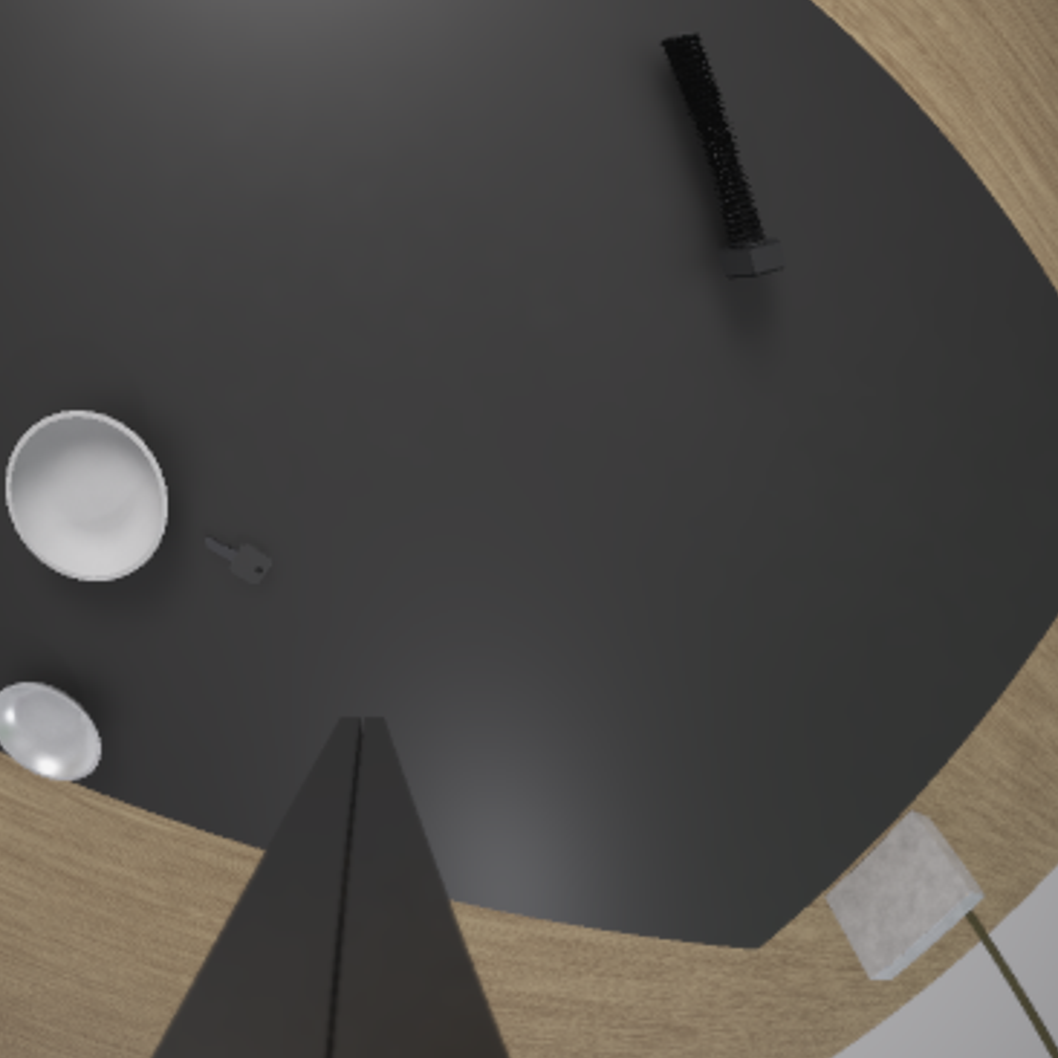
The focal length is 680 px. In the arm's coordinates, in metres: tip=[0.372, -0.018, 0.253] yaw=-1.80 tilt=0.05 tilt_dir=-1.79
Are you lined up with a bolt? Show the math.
Bolt: at (735, 198)
Going straight down, the gripper lands at: (368, 411)
Error right in the image: about 0.169 m
Error up in the image: about 0.116 m
Image right, in the arm's axes = (cos(yaw), sin(yaw)) = (cos(-1.80), sin(-1.80)) = (-0.227, -0.974)
Image up, in the arm's axes = (-sin(yaw), cos(yaw)) = (0.974, -0.227)
Move = error right * image right + error up * image up = 0.169 * (-0.227, -0.974) + 0.116 * (0.974, -0.227) = (0.075, -0.191) m
New position = tip + move = (0.372, -0.018) + (0.075, -0.191) = (0.447, -0.209) m
Distance to move = sqrt(0.075^2 + (-0.191)^2) = 0.205 m
Lined up (within 0.02 m)? 0.205 >= 0.02, so no
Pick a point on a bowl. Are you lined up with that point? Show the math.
Bowl: at (85, 495)
Going straight down, the gripper lands at: (368, 411)
Error right in the image: about -0.150 m
Error up in the image: about -0.034 m
Image right, in the arm's axes = (cos(yaw), sin(yaw)) = (cos(-1.80), sin(-1.80)) = (-0.227, -0.974)
Image up, in the arm's axes = (-sin(yaw), cos(yaw)) = (0.974, -0.227)
Move = error right * image right + error up * image up = -0.150 * (-0.227, -0.974) + (-0.034) * (0.974, -0.227) = (0.001, 0.154) m
New position = tip + move = (0.372, -0.018) + (0.001, 0.154) = (0.373, 0.136) m
Distance to move = sqrt(0.001^2 + 0.154^2) = 0.154 m
Lined up (within 0.02 m)? 0.154 >= 0.02, so no
